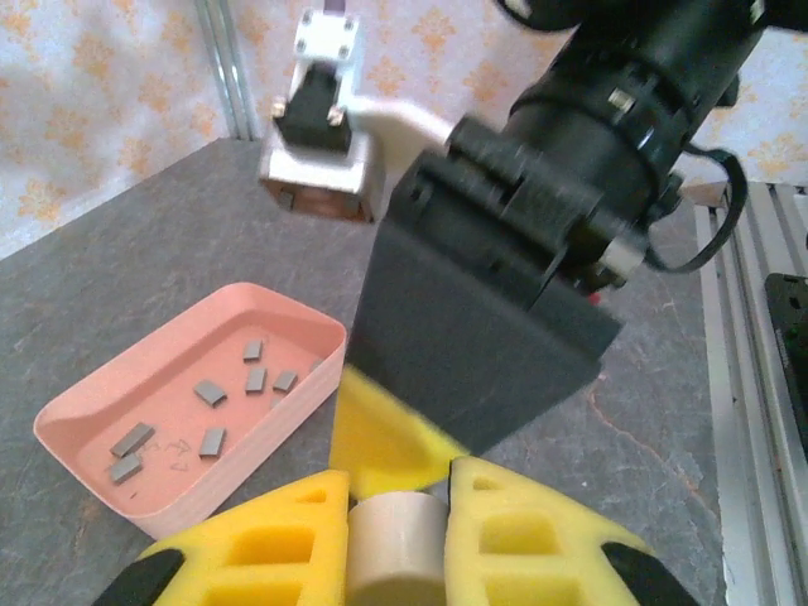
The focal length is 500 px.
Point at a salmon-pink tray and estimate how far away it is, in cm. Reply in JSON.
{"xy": [147, 385], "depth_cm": 37.2}
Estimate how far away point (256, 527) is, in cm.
7.2
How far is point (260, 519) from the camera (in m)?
0.072
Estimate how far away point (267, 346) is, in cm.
41.4
